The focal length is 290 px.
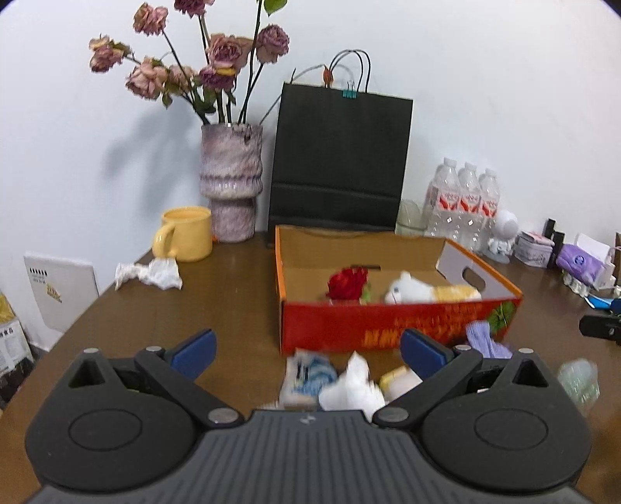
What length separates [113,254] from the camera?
70.6 cm

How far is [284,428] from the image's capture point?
55 millimetres

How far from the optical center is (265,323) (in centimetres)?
34.9

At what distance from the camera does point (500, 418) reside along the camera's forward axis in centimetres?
4.9

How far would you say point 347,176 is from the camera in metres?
0.529

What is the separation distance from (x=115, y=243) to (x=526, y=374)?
0.884m

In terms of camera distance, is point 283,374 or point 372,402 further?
point 283,374

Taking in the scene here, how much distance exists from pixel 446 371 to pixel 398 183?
0.500m

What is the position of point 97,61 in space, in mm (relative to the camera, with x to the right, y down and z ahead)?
(-371, -349, 312)

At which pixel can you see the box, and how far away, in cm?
(392,323), 29.2 cm

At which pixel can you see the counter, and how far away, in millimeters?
(186, 310), 354 millimeters

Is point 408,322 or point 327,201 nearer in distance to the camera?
point 408,322

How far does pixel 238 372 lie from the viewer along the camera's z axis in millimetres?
268

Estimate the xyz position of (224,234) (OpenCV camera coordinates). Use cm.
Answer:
(-17.2, -5.2, 57.1)

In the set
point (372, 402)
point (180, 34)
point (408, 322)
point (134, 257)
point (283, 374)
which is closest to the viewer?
point (372, 402)

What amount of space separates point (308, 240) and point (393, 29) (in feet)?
1.752

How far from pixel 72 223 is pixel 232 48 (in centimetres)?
71.7

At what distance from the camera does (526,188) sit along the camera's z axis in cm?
63.2

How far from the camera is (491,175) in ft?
1.936
